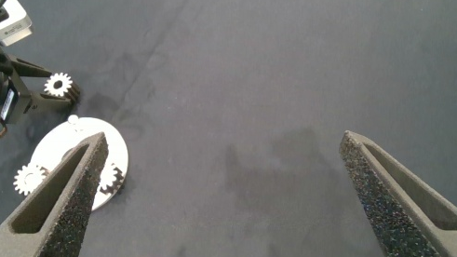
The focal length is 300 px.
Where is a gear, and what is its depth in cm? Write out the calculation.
Location: (31, 176)
Edge pixels: (16, 188), (40, 167)
Apparent size = sqrt((40 - 16)^2 + (188 - 167)^2) = 32 px
Actual size: about 4.3 cm
Distance from the camera = focal length * actual size / apparent size = 300 * 4.3 / 32 = 40.3 cm
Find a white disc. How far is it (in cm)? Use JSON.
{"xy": [64, 137], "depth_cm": 42.7}
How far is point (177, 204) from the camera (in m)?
0.385
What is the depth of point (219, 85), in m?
0.442
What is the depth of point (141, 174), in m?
0.405
